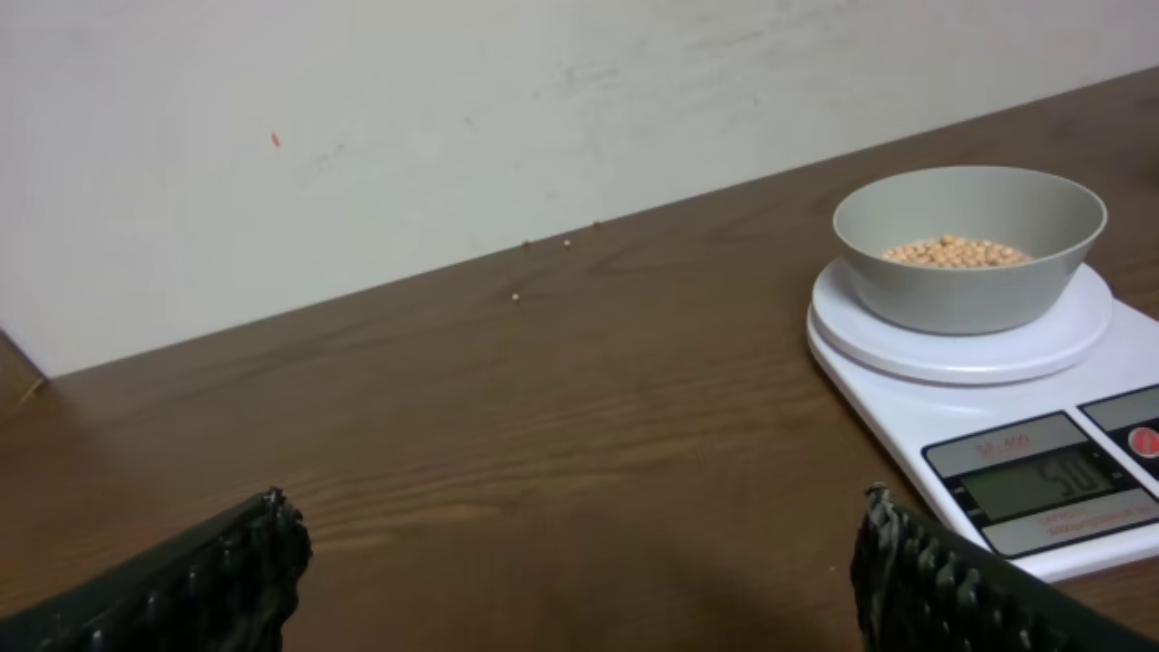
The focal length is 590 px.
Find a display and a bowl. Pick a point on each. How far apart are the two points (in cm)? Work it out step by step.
Display: pixel (1040, 482), depth ≈ 23.7 cm
Bowl: pixel (1024, 209), depth ≈ 31.9 cm
Gap in the image plane ≈ 13.9 cm
Depth gap = 31.9 - 23.7 = 8.2 cm
Straight-line distance = √(gap in the image plane² + depth gap²) = √(13.9² + 8.2²) = 16.1 cm
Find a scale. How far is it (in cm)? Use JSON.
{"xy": [1011, 413], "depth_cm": 26.3}
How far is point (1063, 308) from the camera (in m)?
0.284
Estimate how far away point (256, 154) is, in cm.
53.7
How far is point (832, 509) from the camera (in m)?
0.270
